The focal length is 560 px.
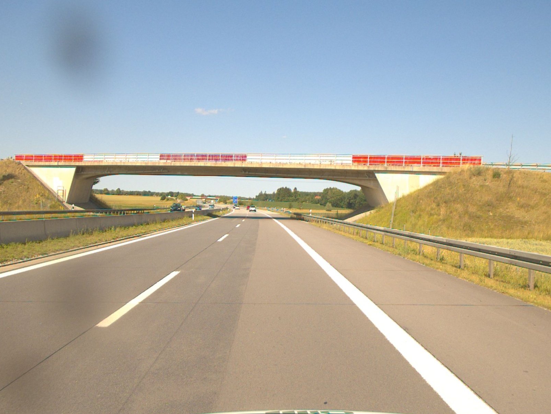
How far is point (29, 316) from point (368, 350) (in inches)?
189

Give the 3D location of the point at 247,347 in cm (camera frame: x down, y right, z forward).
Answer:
(145, -30, 607)

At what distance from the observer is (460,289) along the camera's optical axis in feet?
34.5

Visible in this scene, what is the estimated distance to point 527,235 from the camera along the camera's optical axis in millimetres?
42415

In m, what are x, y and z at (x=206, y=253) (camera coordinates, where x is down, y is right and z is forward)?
(1.46, -2.26, 18.32)

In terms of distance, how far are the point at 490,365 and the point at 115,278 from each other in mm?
8424

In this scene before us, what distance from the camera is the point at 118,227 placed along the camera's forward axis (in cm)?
3014

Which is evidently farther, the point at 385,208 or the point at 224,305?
the point at 385,208

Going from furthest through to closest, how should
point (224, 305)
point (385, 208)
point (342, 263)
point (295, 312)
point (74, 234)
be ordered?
1. point (385, 208)
2. point (74, 234)
3. point (342, 263)
4. point (224, 305)
5. point (295, 312)

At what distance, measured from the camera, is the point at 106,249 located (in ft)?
64.7

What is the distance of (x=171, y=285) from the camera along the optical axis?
429 inches

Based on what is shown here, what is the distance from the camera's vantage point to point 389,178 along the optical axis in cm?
5824

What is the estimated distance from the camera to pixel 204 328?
7.10 metres

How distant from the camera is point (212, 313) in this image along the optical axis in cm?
804

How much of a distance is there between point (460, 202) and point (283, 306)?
42858 millimetres

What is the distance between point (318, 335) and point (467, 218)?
138 ft

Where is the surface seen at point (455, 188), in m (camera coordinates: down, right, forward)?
(-1.57, 16.35, 50.43)

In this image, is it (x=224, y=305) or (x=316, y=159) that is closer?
(x=224, y=305)

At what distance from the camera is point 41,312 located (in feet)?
26.2

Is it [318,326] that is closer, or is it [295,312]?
[318,326]

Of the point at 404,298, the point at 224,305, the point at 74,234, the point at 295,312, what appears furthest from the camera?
the point at 74,234

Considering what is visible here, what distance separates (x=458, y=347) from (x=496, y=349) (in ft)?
1.35

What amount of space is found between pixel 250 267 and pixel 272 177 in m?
59.9
